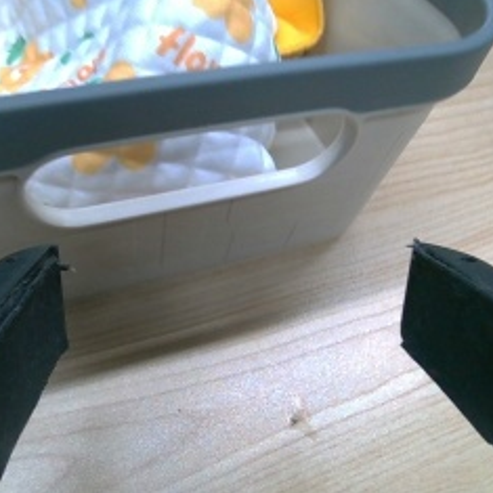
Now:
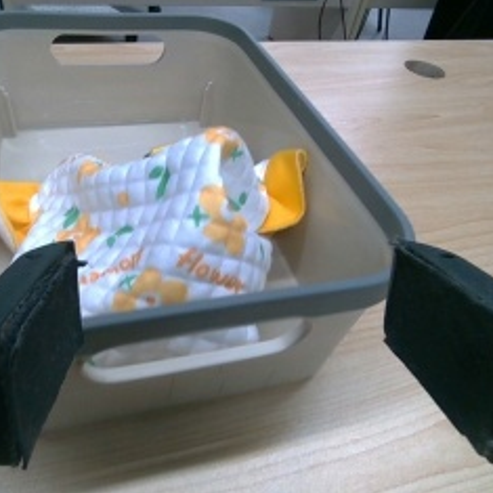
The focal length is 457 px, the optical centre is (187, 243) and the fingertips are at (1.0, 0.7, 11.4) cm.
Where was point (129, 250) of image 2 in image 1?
[89, 57]
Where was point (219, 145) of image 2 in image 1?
out of view
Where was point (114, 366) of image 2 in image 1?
[80, 206]
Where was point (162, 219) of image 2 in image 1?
out of view
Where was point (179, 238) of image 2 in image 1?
[159, 14]
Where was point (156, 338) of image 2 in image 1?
[136, 138]
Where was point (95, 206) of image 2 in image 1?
[43, 23]
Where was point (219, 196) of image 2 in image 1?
out of view
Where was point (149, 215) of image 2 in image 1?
[115, 7]
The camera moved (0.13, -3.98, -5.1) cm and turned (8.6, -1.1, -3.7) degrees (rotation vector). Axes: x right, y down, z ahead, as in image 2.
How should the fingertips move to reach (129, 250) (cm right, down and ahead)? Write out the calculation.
Match in image 1: (89, 57)
Lens distortion: small
With the camera's turn undone = (89, 57) rotated by (-8.6, 1.1, 3.7) degrees = (112, 128)
Disparity in y = 128 − 250 = -122 px
Pixels from centre = 128 − 243 = -115 px
Depth = (focal length × move down − pixels from centre × move ahead) ÷ disparity = (457 × (-3.98) − (-115) × (-5.1)) ÷ (-122) = (-1818.86 − 586.5) ÷ (-122) = -2405.36 ÷ (-122) = 19.7 cm
Right of the camera = (x − centre x) × depth ÷ focal length = (129 − 187) × 19.7 ÷ 457 = -2.5 cm
Down from the camera = (y − centre y) × depth ÷ focal length = (250 − 243) × 19.7 ÷ 457 = 0.3 cm
Offset = (right, down, depth) − fingertips = (-2.5, 0.3, 19.7) − (1.0, 0.7, 11.4) = (-3.5, -0.4, 8.3) cm
Between the fingers? no
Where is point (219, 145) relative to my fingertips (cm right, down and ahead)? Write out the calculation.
Match in image 1: out of view, so can't triangulate
Estimated depth ≈ 19.0 cm
Right of the camera = (x − centre x) × depth ÷ focal length = (219 − 187) × 19.0 ÷ 457 = 1.3 cm
Down from the camera = (y − centre y) × depth ÷ focal length = (145 − 243) × 19.0 ÷ 457 = -4.1 cm
Offset = (right, down, depth) − fingertips = (1.3, -4.1, 19.0) − (1.0, 0.7, 11.4) = (0.3, -4.8, 7.6) cm
Between the fingers? no
